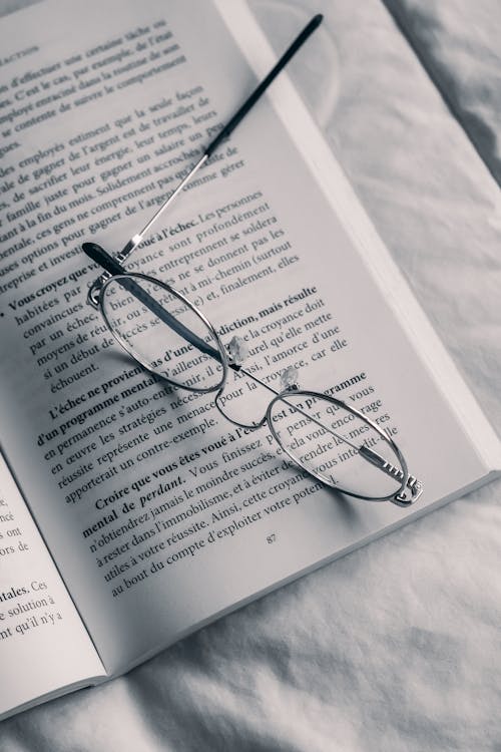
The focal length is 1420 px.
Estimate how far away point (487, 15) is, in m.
0.528
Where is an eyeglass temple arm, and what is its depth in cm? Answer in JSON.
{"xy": [213, 145], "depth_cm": 49.7}
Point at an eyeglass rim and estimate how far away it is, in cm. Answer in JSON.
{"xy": [354, 413], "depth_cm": 45.5}
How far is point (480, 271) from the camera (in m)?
0.502
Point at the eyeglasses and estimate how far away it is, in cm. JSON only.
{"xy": [207, 365], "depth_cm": 47.5}
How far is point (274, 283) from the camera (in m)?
0.486
